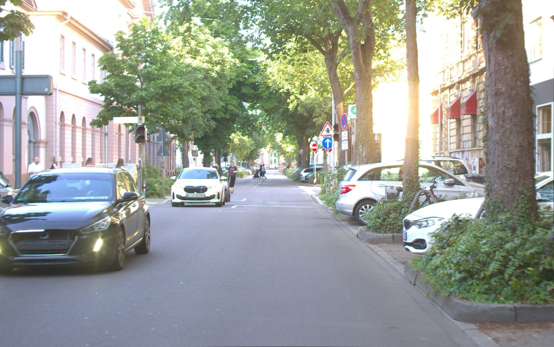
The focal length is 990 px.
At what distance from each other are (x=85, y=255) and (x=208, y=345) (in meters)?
5.44

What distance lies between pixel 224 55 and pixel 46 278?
54.0 meters

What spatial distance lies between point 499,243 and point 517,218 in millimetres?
749

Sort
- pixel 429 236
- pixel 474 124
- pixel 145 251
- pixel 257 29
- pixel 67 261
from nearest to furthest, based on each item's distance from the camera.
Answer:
pixel 67 261, pixel 429 236, pixel 145 251, pixel 257 29, pixel 474 124

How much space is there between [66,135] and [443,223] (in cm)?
4095

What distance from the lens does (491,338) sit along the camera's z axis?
8597 millimetres

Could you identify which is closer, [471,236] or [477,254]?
[477,254]

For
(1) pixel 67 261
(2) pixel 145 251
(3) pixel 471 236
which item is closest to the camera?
(3) pixel 471 236

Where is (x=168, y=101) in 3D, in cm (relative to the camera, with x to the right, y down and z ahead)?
(-582, -368, 5387)

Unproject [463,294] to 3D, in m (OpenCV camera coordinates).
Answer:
(1.85, 1.21, 9.70)

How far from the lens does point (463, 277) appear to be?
9.87 meters

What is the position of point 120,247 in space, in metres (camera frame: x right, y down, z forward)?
(-2.12, 1.05, 13.53)

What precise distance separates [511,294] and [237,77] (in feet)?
192

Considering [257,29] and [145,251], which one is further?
[257,29]

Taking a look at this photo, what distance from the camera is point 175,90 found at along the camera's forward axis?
44875mm

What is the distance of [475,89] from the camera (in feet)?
141

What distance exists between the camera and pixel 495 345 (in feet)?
27.3

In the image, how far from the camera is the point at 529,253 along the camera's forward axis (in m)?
9.49

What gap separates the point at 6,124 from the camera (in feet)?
133

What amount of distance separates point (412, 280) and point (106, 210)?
437cm

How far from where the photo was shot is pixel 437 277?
36.8 feet

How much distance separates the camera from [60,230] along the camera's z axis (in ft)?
44.1
